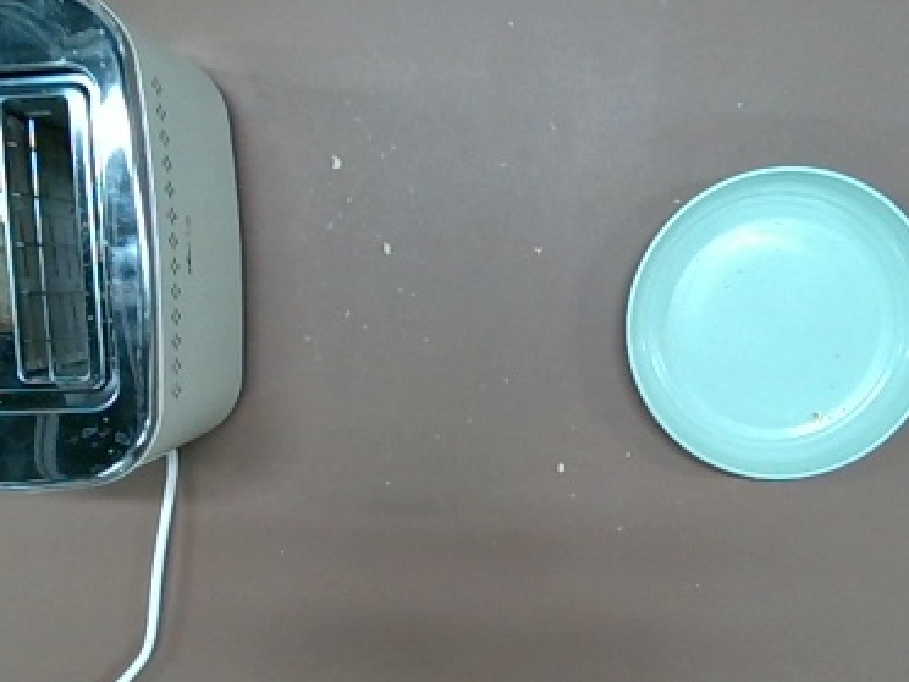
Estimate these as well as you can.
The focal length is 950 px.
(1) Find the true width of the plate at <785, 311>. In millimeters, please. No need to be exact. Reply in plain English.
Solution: roughly 196 mm
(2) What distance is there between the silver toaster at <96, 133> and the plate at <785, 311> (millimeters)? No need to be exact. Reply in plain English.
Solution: They're about 425 mm apart.
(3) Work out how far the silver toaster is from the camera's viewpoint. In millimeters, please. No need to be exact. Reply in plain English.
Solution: It's roughly 452 mm from the lens.
